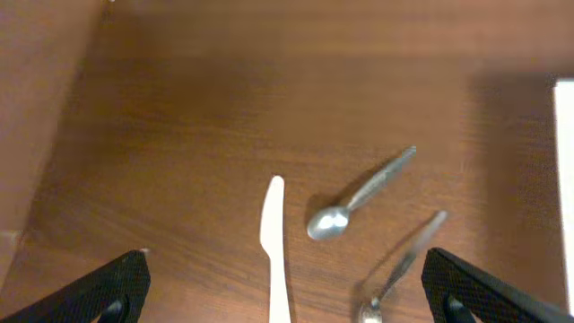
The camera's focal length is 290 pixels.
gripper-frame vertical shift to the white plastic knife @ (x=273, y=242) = 13.6 cm down
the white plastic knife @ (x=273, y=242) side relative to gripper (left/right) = left
